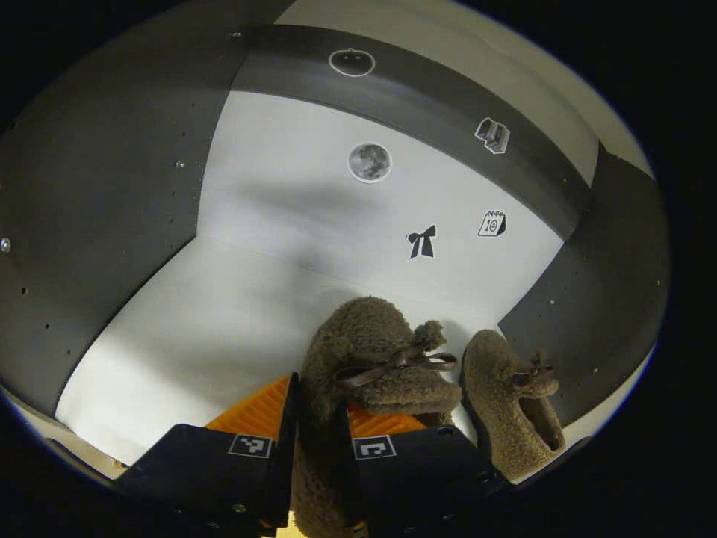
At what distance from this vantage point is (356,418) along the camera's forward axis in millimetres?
87

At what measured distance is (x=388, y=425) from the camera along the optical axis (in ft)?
0.267

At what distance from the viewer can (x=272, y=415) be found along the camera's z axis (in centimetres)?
8.1

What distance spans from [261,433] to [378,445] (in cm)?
4.5

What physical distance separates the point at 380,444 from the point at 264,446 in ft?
0.125

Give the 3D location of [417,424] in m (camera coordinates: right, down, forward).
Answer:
(0.030, 0.077, 0.082)

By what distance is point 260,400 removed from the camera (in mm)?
91

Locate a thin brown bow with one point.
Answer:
[399, 362]

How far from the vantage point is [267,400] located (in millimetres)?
93

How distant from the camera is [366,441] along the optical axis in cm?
6.1

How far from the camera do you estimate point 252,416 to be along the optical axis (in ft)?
0.251

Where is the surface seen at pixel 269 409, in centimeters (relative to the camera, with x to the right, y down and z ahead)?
(-3.7, 7.3, 8.5)

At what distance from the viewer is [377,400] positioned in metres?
0.088
